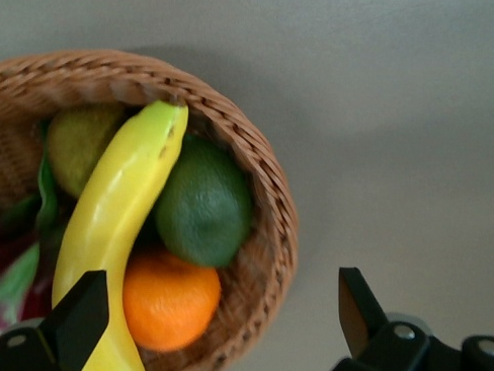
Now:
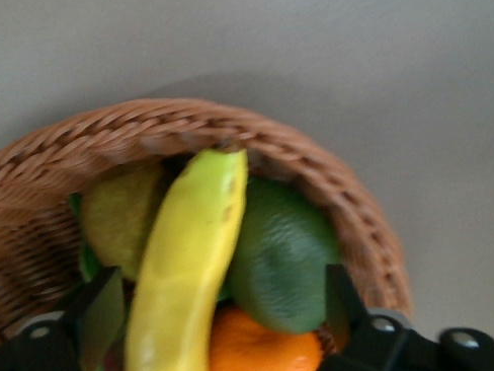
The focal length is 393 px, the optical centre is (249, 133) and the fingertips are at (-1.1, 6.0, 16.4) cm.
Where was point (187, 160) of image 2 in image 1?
[143, 107]
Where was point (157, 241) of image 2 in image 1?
[104, 162]
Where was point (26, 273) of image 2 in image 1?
out of view
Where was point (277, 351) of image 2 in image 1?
[183, 278]
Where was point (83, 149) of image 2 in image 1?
[60, 79]
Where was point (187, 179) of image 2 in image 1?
[138, 118]
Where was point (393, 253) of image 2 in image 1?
[289, 219]
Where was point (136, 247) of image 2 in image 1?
[86, 170]
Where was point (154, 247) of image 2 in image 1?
[100, 167]
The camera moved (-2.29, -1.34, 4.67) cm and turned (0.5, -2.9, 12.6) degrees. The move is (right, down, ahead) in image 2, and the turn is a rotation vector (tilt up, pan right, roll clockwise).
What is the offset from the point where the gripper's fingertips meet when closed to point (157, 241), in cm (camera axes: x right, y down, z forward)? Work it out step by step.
Same point in image 1: (104, 162)
Lens distortion: small
Without the rotation = (104, 162) rotated by (-0.5, 2.9, -12.6) degrees = (136, 193)
Shift in y = 193 - 241 = -48 px
Pixels from centre = 193 - 133 = 60 px
Depth = (focal length · move down - pixels from centre · move ahead) / shift = (393 · (-1.34) - 60 · 4.67) / (-48) = (-526.62 - 280.2) / (-48) = -806.82 / (-48) = 16.8 cm
Right of the camera = (x - centre x) · depth / focal length = (157 - 249) · 16.8 / 393 = -3.9 cm
Down from the camera = (y - centre y) · depth / focal length = (241 - 133) · 16.8 / 393 = 4.6 cm
Offset = (right, down, depth) - fingertips = (-3.9, 4.6, 16.8) - (-1.1, 6.0, 16.4) = (-2.8, -1.4, 0.4) cm
Would the fingertips close on that exact spot? maybe
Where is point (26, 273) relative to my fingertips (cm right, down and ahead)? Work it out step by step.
Same point in image 1: out of view, so can't triangulate
Estimated depth ≈ 25.1 cm
Right of the camera ≈ -14.4 cm
Down from the camera ≈ 9.0 cm
Offset = (right, down, depth) - fingertips = (-14.4, 9.0, 25.1) - (-1.1, 6.0, 16.4) = (-13.3, 3.0, 8.7) cm
Would the fingertips close on that exact spot? no
